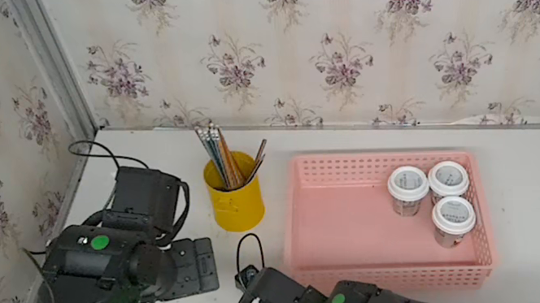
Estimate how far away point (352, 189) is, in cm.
111.9
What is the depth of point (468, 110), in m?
1.246
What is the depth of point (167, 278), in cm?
64.2
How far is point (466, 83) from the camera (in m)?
1.204
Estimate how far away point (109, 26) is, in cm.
107.5
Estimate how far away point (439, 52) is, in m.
1.148
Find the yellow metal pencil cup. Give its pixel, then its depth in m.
(241, 206), 1.002 m
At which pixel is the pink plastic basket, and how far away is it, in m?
(342, 225), 1.103 m
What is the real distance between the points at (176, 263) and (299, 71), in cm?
57.0
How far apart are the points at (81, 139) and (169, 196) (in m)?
0.724
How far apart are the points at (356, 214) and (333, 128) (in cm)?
24.3
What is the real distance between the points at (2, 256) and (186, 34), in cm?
49.6
